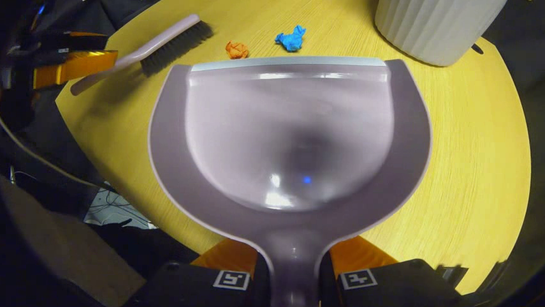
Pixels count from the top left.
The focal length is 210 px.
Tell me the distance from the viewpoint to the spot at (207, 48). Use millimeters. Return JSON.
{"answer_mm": 308}

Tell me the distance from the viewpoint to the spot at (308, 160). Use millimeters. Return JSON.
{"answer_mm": 162}

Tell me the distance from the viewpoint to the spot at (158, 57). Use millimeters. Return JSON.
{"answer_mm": 285}

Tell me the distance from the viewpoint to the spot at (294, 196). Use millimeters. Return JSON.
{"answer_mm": 158}

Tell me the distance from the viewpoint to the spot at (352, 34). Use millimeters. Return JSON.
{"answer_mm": 283}

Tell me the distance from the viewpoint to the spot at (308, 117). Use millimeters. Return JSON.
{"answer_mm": 164}

